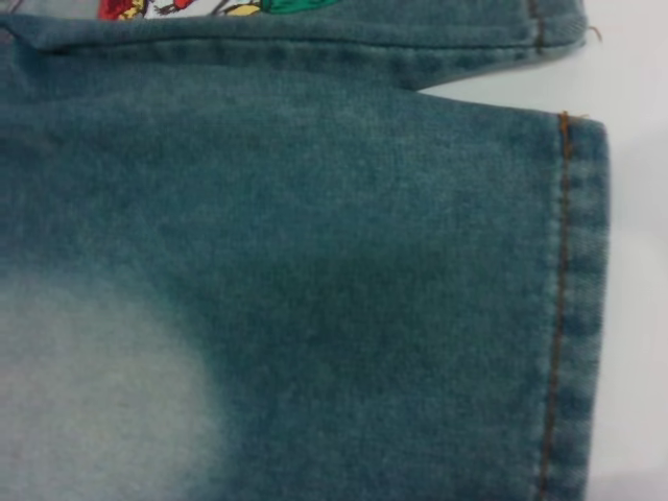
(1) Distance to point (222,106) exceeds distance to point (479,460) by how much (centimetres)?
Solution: Approximately 5 cm.
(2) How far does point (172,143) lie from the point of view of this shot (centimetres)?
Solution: Approximately 26 cm.
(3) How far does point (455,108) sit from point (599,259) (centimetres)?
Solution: Approximately 7 cm.
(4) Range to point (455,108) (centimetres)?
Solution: Approximately 24 cm.
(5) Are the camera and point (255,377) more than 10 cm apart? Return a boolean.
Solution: True
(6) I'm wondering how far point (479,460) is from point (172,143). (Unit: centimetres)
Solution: Approximately 17 cm.
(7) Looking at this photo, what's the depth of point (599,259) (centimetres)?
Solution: Approximately 21 cm.
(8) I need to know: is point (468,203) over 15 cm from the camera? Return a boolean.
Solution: True
